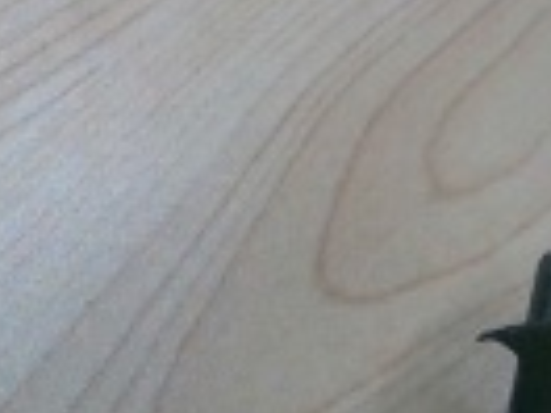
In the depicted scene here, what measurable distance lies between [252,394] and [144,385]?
0.013 m

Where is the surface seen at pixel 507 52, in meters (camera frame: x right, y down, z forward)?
(0.031, -0.021, 0.139)

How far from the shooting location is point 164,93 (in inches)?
4.93

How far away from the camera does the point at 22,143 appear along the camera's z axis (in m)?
0.117

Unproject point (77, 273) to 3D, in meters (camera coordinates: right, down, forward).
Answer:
(-0.024, 0.008, 0.109)

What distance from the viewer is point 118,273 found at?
110mm

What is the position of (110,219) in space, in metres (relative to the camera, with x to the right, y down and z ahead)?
(-0.021, 0.002, 0.114)

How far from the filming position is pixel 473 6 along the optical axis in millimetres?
142

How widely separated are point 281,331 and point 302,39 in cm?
4.5

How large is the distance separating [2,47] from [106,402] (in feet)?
0.178

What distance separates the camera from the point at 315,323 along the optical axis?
11.1 centimetres

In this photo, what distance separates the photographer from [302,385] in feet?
0.348

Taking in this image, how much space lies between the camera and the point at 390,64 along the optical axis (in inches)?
5.28

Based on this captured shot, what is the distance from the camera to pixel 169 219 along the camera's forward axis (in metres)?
0.115

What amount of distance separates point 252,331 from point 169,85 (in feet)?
0.124

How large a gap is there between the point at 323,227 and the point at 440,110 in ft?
0.084

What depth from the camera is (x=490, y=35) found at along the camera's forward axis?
0.140 metres

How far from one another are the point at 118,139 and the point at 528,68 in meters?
0.058
